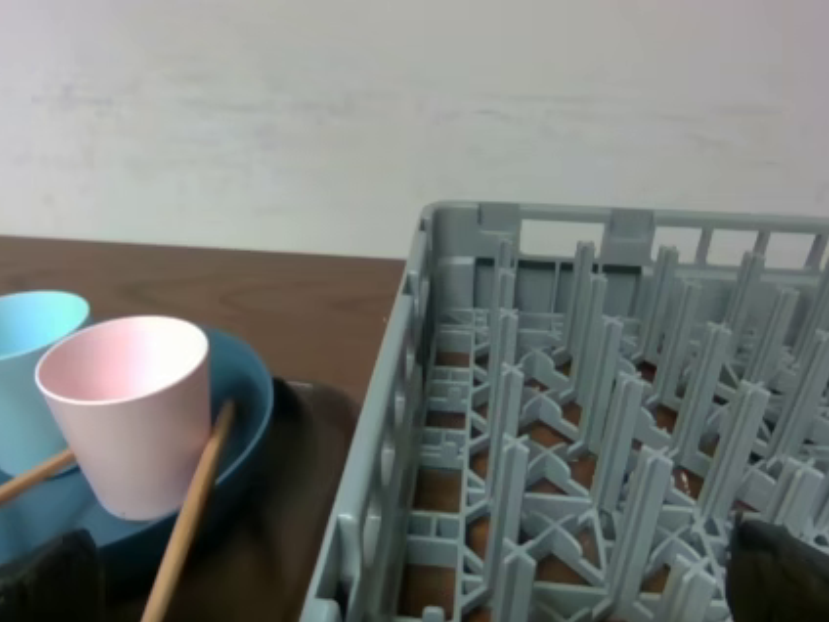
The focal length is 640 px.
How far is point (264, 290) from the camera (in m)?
0.564
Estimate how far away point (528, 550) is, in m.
0.287
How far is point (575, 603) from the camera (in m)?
0.269
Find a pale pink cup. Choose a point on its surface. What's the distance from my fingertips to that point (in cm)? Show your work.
Where the fingertips would meet: at (399, 582), depth ≈ 9.5 cm
Pale pink cup: at (126, 372), depth ≈ 32.8 cm
Forward = object depth − fingertip depth = 32.8 − 9.5 = 23.3 cm
Right of the fingertips ≈ -14.2 cm
Down from the fingertips ≈ -2.3 cm
Total distance = √(forward² + right² + down²) = √(23.3² + (-14.2)² + (-2.3)²) = 27.4 cm
